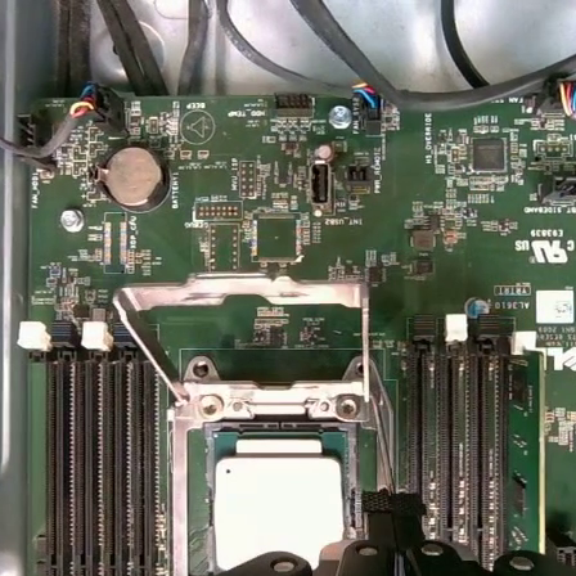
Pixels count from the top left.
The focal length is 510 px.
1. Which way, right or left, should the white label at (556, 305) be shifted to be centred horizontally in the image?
left
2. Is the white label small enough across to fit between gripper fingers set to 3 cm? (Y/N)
Y
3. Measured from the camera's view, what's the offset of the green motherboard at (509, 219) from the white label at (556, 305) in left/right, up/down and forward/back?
1.6 cm to the left; 3.0 cm up; 0.1 cm forward
